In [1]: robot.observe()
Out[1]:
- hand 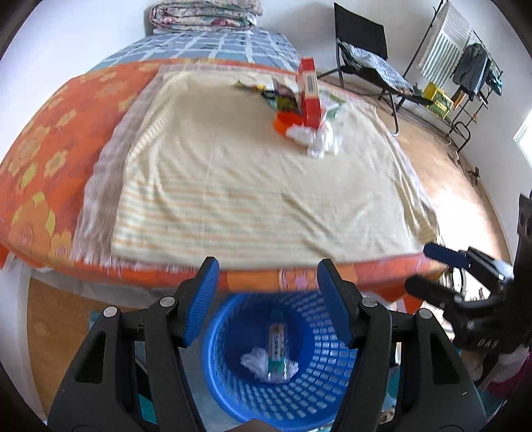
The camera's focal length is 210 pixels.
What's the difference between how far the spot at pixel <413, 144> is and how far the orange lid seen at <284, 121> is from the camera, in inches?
around 37.1 in
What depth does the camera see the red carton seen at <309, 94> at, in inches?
around 10.6 in
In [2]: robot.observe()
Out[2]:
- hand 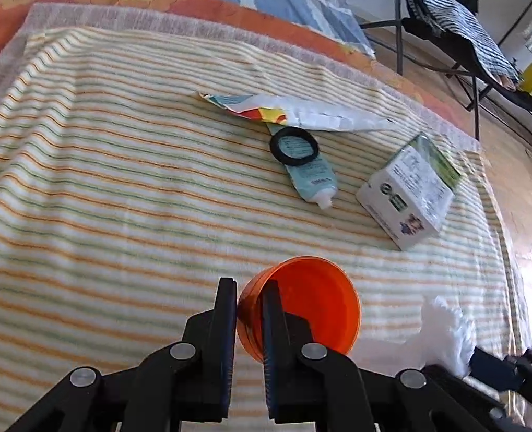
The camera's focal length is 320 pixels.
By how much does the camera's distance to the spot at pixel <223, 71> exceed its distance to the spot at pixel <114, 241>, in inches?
around 4.0 in
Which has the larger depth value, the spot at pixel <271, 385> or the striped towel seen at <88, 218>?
the striped towel seen at <88, 218>
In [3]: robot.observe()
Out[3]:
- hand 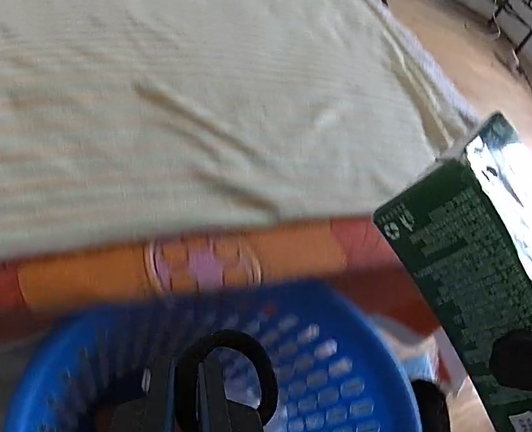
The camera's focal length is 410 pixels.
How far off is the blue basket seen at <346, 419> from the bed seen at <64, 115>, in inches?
around 11.0 in
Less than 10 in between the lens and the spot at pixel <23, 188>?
yes
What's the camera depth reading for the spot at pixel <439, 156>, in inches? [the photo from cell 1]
around 53.4 in
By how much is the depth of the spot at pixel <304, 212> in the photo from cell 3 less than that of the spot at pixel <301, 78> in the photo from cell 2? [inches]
3.9 in
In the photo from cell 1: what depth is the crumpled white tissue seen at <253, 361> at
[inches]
around 13.2 in
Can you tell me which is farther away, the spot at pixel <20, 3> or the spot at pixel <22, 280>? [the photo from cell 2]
the spot at pixel <20, 3>
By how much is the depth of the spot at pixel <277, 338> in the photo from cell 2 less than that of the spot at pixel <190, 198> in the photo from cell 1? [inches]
5.5 in
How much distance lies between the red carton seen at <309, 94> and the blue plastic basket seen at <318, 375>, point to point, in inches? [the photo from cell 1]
around 19.5 in
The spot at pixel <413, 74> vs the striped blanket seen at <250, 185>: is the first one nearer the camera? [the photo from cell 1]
no
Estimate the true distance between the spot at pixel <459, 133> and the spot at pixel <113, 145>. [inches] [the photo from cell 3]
around 11.9 in
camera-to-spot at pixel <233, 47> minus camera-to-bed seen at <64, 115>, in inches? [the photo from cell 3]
around 3.3 in
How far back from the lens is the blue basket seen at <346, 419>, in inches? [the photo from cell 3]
around 11.0 in
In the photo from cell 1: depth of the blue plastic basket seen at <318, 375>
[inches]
around 11.3 in
